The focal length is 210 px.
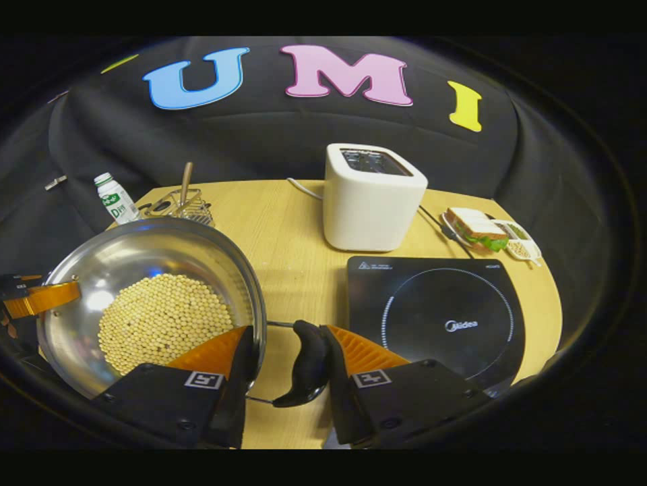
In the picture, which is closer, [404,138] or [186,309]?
[186,309]

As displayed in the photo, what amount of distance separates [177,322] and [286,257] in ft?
0.667

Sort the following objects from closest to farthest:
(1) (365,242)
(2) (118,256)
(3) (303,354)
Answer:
(3) (303,354) → (2) (118,256) → (1) (365,242)

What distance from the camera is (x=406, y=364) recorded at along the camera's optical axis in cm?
7.1

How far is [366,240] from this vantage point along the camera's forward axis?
0.311 meters

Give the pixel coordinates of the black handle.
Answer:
[312, 371]

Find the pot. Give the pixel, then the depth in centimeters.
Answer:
[152, 296], 15.9 centimeters

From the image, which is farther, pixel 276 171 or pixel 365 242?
pixel 276 171

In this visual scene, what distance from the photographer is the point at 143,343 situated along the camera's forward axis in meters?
0.115

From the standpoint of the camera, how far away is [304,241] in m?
0.353

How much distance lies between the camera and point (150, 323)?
0.136 metres

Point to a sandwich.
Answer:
(479, 228)

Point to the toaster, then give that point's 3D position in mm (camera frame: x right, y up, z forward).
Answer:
[373,196], at (65, 67, 247)

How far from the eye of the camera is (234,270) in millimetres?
158

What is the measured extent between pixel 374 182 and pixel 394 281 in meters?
0.134

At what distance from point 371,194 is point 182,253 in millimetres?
237

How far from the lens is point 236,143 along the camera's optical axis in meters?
0.564

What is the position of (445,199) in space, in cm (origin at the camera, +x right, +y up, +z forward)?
(38.6, 15.8, 52.0)

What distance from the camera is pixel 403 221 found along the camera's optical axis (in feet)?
0.914

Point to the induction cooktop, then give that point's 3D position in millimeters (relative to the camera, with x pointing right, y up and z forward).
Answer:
[439,324], at (139, -97, 182)

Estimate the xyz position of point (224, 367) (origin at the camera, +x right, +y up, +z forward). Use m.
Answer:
(-0.043, -0.066, 0.069)

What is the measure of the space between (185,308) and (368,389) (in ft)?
0.628
